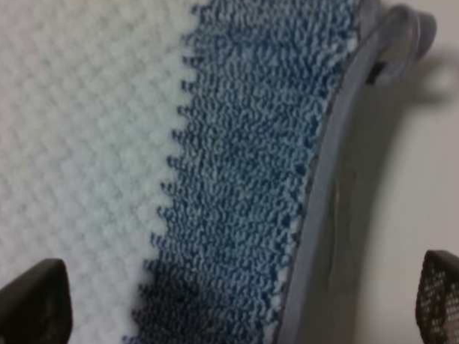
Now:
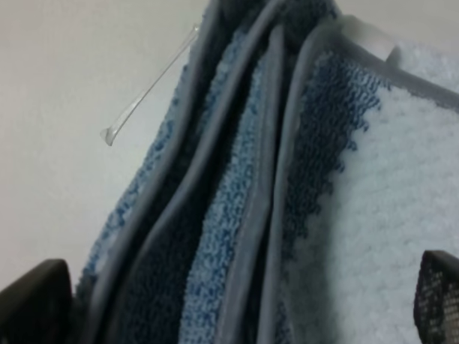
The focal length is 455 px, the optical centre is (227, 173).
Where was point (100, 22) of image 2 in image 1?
out of view
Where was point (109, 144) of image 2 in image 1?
out of view
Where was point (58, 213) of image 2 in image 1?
out of view
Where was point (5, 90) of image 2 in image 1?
out of view
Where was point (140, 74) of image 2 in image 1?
out of view
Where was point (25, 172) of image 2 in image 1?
out of view
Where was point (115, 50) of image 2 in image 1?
out of view
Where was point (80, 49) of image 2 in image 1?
out of view
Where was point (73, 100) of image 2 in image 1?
out of view
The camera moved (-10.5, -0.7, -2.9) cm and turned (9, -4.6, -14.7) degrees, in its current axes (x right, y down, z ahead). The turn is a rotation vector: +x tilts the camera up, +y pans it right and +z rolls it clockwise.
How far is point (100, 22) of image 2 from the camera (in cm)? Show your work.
Match in image 1: out of view, so can't triangulate
Depth ~ 26.9 cm
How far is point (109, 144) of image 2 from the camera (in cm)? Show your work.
Match in image 1: out of view, so can't triangulate
Depth ~ 24.8 cm
